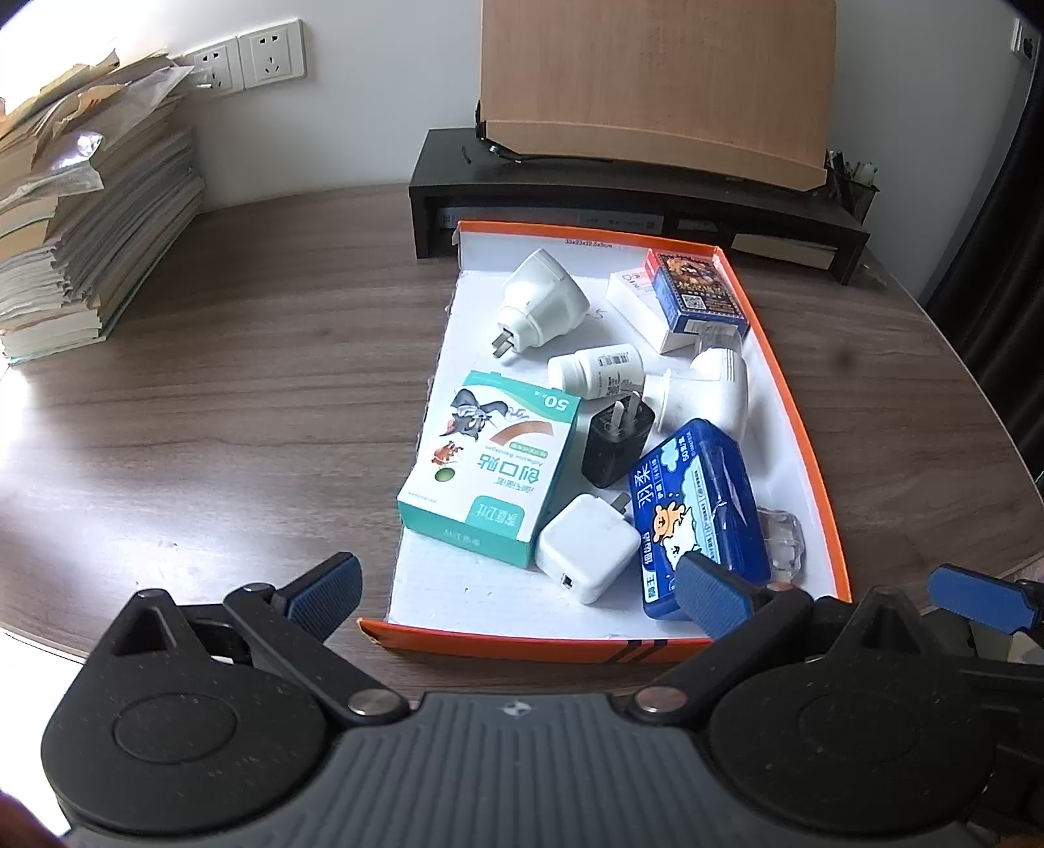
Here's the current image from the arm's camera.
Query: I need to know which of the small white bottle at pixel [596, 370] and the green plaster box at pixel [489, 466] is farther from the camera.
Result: the small white bottle
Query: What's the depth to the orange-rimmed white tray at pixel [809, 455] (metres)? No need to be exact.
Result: 0.25 metres, roughly.
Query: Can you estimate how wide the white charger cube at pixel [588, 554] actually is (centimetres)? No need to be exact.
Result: About 5 centimetres.
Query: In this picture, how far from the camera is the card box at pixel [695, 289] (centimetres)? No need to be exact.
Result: I'd estimate 34 centimetres.
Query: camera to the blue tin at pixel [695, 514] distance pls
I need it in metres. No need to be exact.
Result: 0.21 metres.
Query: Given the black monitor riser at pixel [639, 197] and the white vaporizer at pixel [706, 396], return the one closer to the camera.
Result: The white vaporizer, by the look of it.
